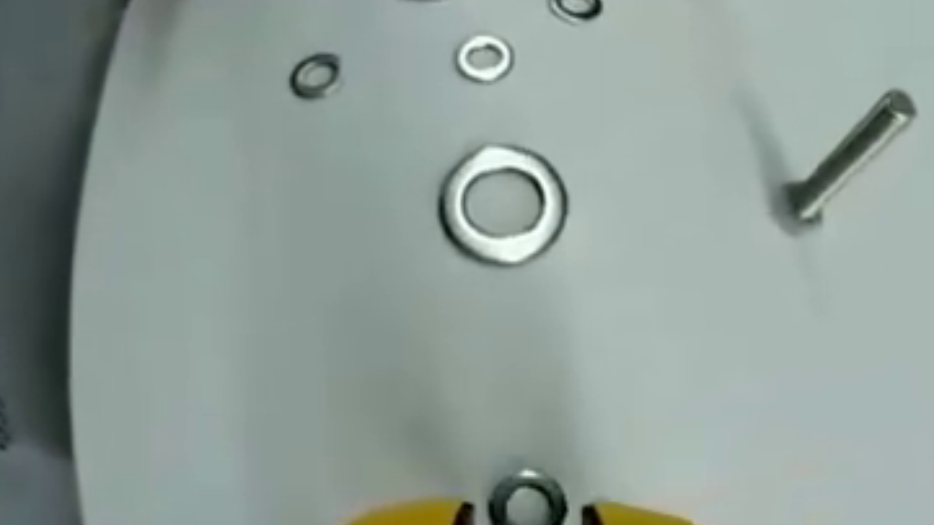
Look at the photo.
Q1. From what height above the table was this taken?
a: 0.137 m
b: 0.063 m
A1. a

